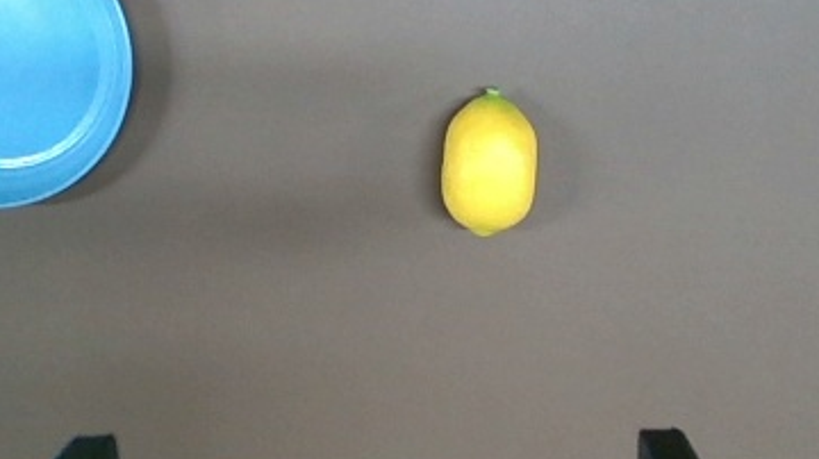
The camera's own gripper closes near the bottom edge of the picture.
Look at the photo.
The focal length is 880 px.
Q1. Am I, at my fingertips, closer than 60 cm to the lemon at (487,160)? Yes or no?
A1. Yes

